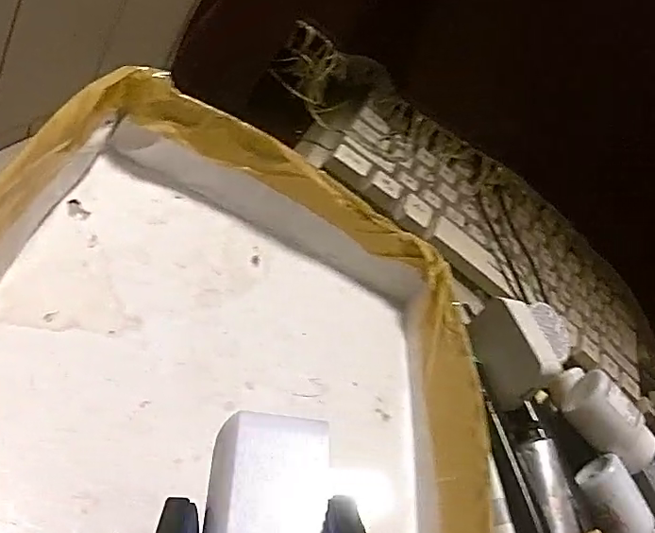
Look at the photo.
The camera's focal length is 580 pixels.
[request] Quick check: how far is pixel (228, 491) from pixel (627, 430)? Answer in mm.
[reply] 263mm.
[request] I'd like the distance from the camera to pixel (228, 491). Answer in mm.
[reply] 112mm.
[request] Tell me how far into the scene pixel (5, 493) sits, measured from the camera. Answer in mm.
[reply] 130mm.
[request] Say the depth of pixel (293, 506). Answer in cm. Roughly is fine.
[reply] 11cm.
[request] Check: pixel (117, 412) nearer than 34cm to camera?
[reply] Yes.
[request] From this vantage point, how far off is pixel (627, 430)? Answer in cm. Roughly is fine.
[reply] 29cm.
